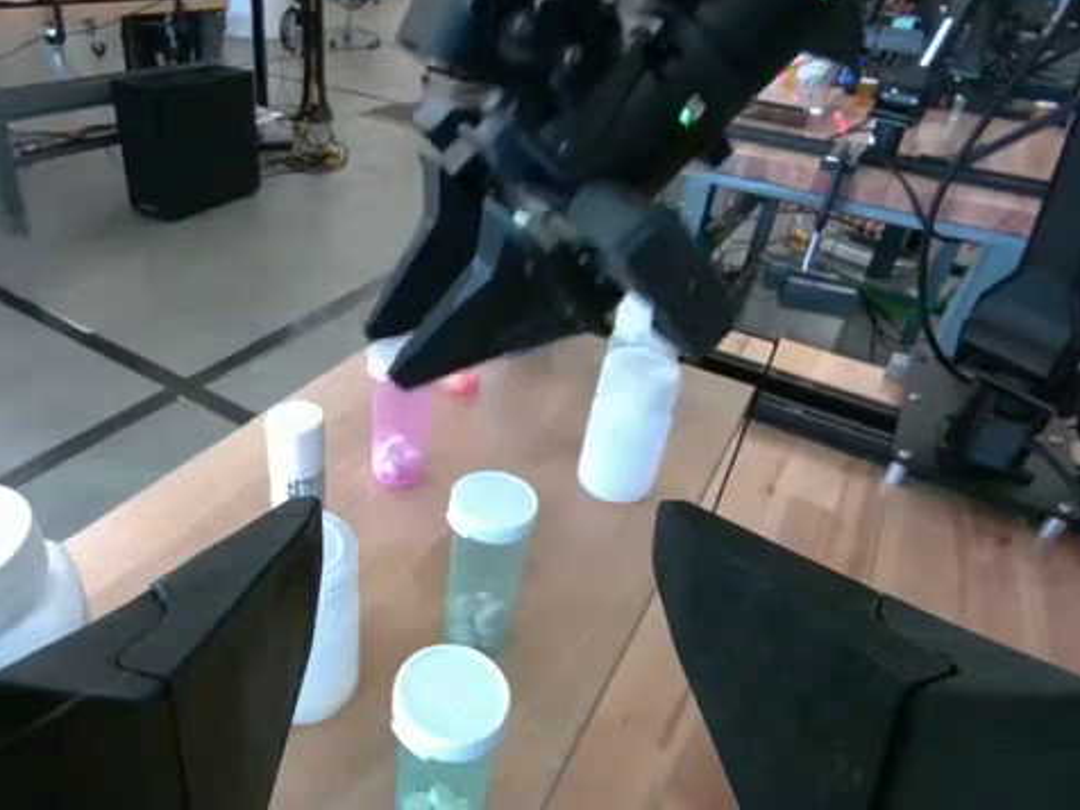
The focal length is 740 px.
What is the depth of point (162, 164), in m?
3.205
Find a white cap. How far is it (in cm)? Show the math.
Position in the image: (448, 693)
Edge pixels: (393, 703), (509, 703)
Apparent size = 509 - 393 = 116 px
Physical size: about 2.6 cm
Distance from the camera = focal length * physical size / apparent size = 740 * 2.6 / 116 = 16.6 cm
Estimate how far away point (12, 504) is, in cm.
17.6
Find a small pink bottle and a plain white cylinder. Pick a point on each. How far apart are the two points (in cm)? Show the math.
Small pink bottle: pixel (398, 427), depth: about 30.9 cm
Plain white cylinder: pixel (629, 416), depth: about 30.0 cm
Offset across the image: about 9.5 cm
Depth offset = 30.9 - 30.0 = 0.9 cm
Distance = sqrt(offset across the image^2 + depth offset^2) = sqrt(9.5^2 + 0.9^2) = 9.5 cm
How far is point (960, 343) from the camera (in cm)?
55.9
